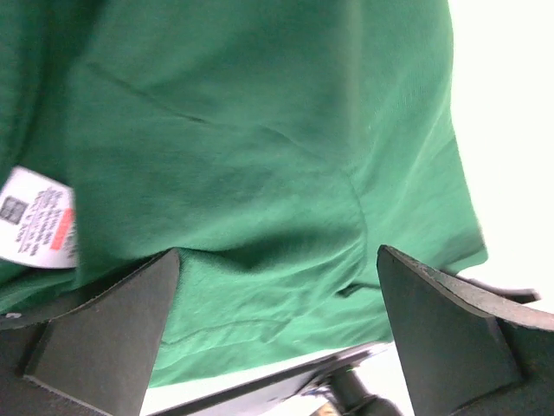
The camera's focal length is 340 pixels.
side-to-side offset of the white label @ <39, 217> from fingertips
left by 7.1cm

